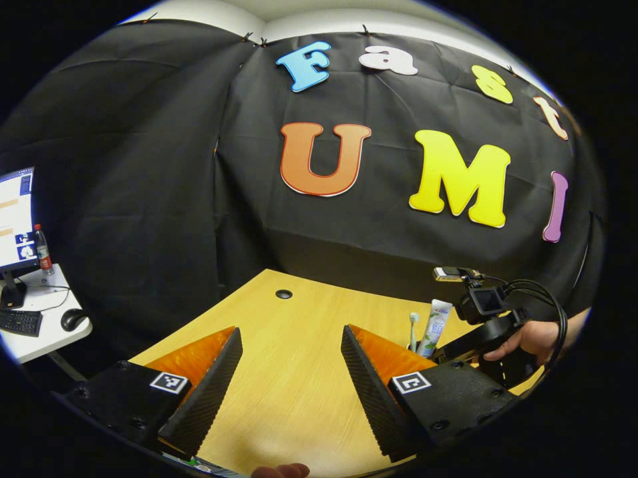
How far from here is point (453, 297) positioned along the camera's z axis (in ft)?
2.061

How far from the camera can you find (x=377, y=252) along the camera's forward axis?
2.140 ft

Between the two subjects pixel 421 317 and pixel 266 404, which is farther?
pixel 421 317

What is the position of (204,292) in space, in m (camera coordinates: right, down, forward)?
(-0.424, 0.229, 0.694)

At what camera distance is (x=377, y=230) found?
0.643 meters

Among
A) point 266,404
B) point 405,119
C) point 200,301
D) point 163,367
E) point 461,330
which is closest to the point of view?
point 163,367

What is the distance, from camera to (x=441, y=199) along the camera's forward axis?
0.575 m

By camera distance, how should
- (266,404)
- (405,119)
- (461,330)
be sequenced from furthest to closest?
(405,119) > (461,330) > (266,404)

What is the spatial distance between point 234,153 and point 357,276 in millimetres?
635

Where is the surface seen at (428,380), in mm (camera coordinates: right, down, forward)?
(51, 70, 66)

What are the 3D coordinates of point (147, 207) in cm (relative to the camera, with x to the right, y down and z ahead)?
(-49.5, -11.2, 47.2)

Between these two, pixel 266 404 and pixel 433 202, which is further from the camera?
pixel 433 202

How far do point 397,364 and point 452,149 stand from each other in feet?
2.285

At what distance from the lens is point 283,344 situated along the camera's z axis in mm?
390

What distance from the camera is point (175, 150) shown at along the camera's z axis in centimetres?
50.0

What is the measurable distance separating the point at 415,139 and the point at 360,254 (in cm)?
45.9

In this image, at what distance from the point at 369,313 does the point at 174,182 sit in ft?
2.385

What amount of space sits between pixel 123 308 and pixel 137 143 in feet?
1.922

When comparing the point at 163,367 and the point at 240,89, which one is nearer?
the point at 163,367

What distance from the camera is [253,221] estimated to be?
0.715m

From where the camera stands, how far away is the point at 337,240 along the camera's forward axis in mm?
675

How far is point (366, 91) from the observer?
55.5 centimetres

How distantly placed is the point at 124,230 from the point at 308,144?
65.1 centimetres
